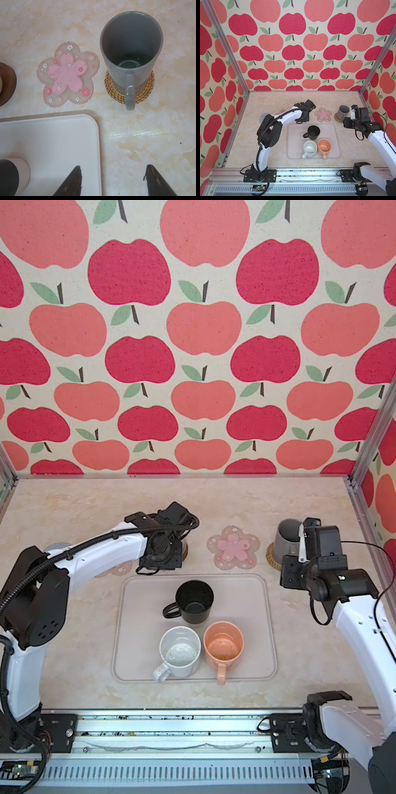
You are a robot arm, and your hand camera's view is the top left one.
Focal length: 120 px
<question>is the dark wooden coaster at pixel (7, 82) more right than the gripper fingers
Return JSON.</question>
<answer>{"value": false}</answer>
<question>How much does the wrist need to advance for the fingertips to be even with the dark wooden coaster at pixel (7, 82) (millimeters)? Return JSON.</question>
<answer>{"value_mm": 222}</answer>
